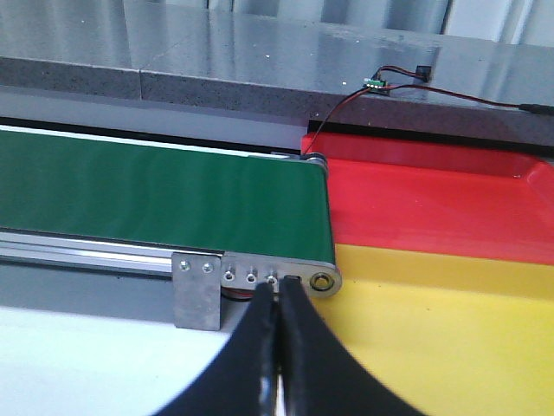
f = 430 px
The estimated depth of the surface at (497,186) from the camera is 56 centimetres.
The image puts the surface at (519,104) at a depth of 55 centimetres.
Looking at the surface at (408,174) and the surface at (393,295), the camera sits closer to the surface at (393,295).
